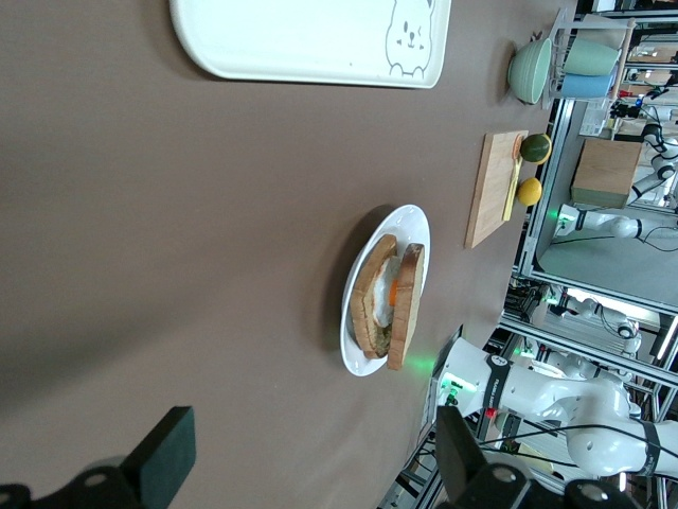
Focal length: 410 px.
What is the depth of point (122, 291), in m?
0.248
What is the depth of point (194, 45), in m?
0.240
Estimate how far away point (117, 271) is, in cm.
24.2
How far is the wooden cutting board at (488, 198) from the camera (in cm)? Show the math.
Real size ~ 24.6 cm
Edges: (477, 244), (506, 132)
Size in pixels = sqrt((506 - 477)**2 + (244 - 132)**2) = 116 px
Depth = focal length * real size / size in pixels = 410 * 24.6 / 116 = 86.9 cm
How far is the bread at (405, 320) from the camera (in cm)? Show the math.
Real size ~ 15.1 cm
Edges: (399, 369), (415, 244)
Size in pixels = sqrt((415 - 399)**2 + (369 - 244)**2) = 126 px
Depth = focal length * real size / size in pixels = 410 * 15.1 / 126 = 49.1 cm
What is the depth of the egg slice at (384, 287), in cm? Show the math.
Real size ~ 8.3 cm
Edges: (379, 325), (389, 258)
Size in pixels = sqrt((389 - 379)**2 + (325 - 258)**2) = 68 px
Depth = focal length * real size / size in pixels = 410 * 8.3 / 68 = 50.0 cm
